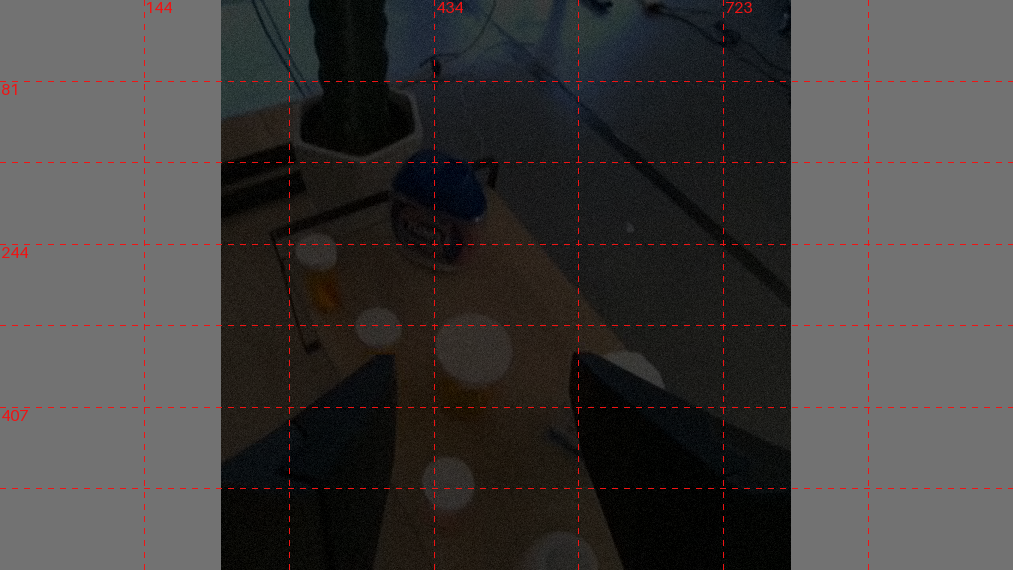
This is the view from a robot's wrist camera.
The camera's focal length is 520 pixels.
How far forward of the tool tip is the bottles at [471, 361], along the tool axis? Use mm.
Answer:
166 mm
